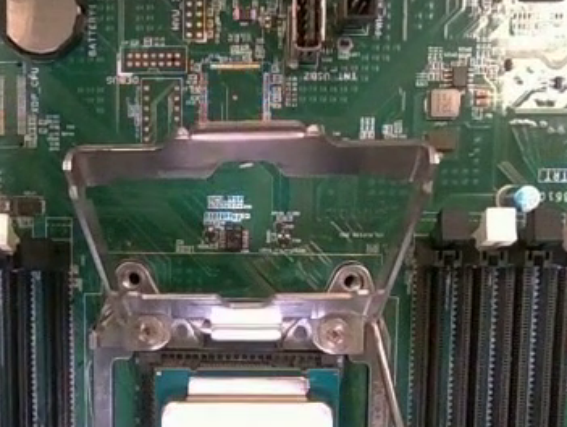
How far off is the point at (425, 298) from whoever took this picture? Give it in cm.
16.2 centimetres

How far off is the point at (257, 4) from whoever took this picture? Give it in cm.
16.2 centimetres

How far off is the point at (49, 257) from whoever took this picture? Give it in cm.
14.1 centimetres

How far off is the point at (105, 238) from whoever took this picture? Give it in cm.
15.8 centimetres

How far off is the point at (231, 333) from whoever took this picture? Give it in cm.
15.4 centimetres

